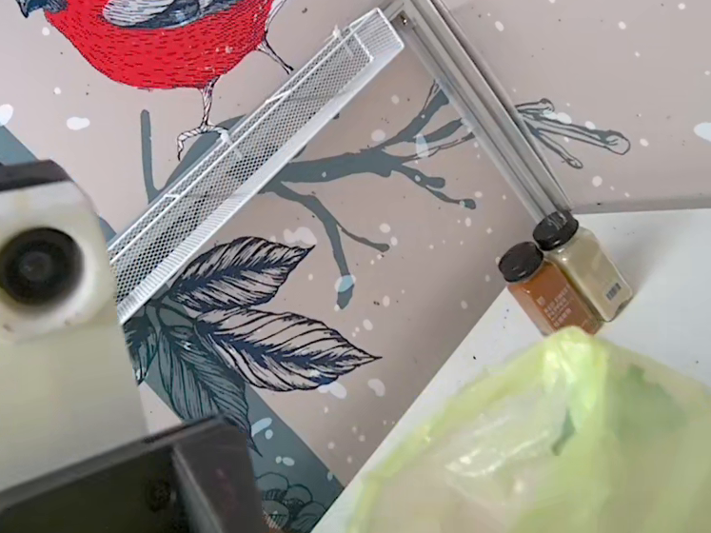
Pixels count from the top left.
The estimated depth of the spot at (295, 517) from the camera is 81.1cm.
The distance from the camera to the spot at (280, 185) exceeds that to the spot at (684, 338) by 18.9cm.
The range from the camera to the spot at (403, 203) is 85.8cm.
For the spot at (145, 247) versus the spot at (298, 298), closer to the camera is the spot at (145, 247).
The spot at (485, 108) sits 87.8cm from the camera.
